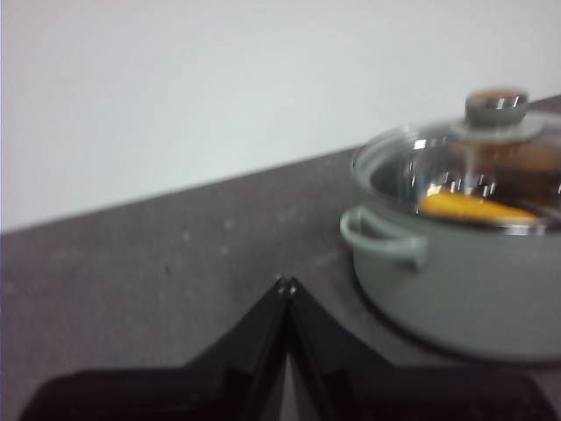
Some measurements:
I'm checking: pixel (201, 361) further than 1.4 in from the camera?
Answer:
Yes
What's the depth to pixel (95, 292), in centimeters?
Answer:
Approximately 50.0 cm
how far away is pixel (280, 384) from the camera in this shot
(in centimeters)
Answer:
Approximately 12.3 cm
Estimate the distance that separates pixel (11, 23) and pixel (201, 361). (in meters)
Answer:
Approximately 0.700 m
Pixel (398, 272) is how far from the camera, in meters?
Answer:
Approximately 0.313 m
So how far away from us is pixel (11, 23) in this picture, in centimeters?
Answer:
Approximately 58.0 cm
